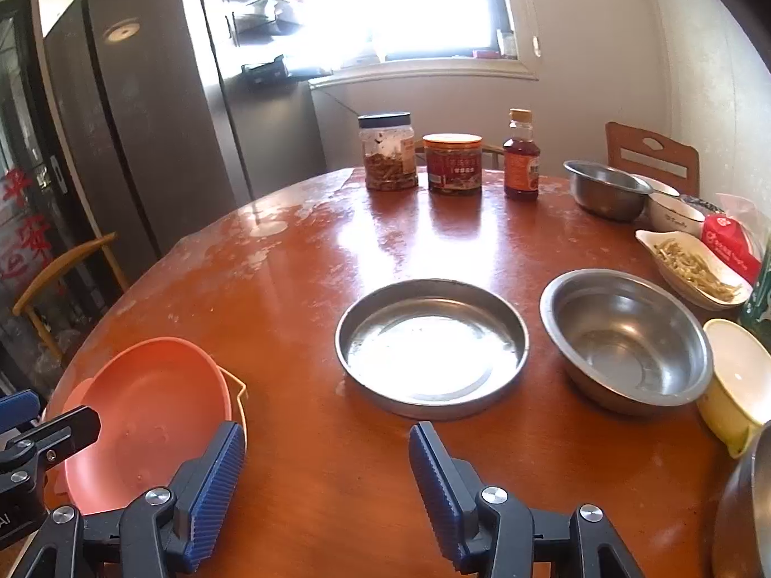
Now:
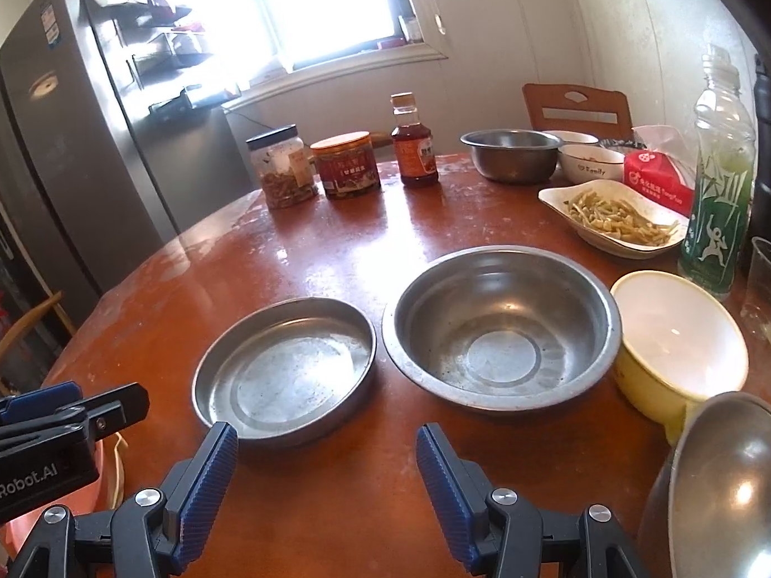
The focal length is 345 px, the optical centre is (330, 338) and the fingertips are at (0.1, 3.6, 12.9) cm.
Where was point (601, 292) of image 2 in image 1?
[699, 330]
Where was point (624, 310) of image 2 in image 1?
[710, 350]
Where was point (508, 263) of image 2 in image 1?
[633, 290]
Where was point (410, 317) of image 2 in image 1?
[556, 316]
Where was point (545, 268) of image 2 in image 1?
[657, 301]
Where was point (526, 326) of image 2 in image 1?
[633, 346]
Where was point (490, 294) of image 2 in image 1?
[614, 313]
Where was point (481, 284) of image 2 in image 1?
[609, 303]
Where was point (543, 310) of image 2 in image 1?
[651, 336]
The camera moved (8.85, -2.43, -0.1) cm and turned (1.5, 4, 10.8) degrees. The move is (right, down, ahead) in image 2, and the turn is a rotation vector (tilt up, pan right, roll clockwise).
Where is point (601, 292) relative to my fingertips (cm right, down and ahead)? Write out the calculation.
In image 1: (699, 330)
Lens distortion: too large to triangulate
Depth ≈ 15.8 cm
Right of the camera ≈ 16.2 cm
Down from the camera ≈ -2.8 cm
From the fingertips = (right, down, depth) − fingertips = (16.2, -2.8, 15.8) − (0.1, 3.6, 12.9) = (16.1, -6.4, 2.9) cm
Between the fingers? no
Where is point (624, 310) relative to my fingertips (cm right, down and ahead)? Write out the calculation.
In image 1: (710, 350)
Lens distortion: too large to triangulate
Depth ≈ 15.6 cm
Right of the camera ≈ 18.4 cm
Down from the camera ≈ -1.8 cm
From the fingertips = (right, down, depth) − fingertips = (18.4, -1.8, 15.6) − (0.1, 3.6, 12.9) = (18.3, -5.4, 2.7) cm
Between the fingers? no
